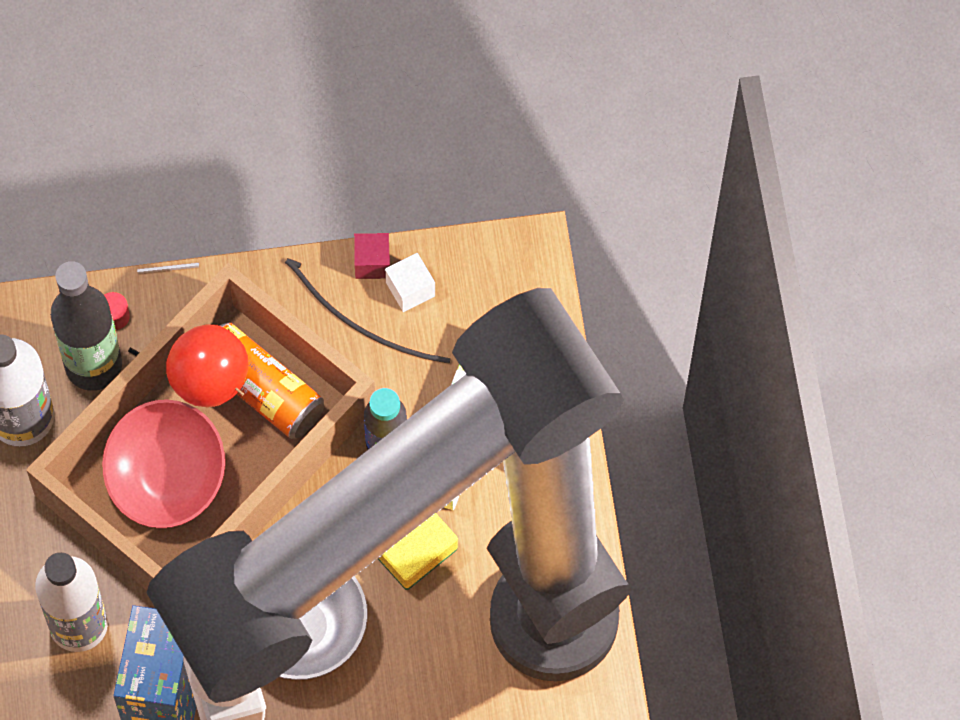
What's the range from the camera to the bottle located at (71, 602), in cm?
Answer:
The camera is 337 cm from the bottle located at (71, 602).
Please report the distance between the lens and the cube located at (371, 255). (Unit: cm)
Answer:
362 cm.
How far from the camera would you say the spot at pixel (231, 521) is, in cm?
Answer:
347 cm, roughly.
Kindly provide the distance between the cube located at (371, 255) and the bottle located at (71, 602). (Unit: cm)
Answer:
I'd say 51 cm.
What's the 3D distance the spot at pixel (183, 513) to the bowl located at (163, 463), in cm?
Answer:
Estimated: 6 cm.
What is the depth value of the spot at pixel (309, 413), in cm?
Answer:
Approximately 354 cm.
